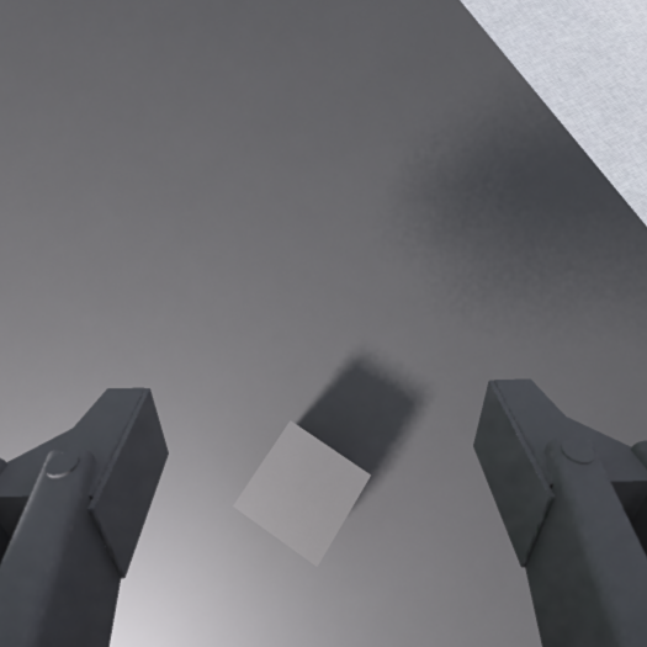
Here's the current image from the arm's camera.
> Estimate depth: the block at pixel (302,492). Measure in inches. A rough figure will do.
7
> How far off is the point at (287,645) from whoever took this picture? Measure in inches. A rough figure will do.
7
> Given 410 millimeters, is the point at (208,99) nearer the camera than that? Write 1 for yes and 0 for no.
1
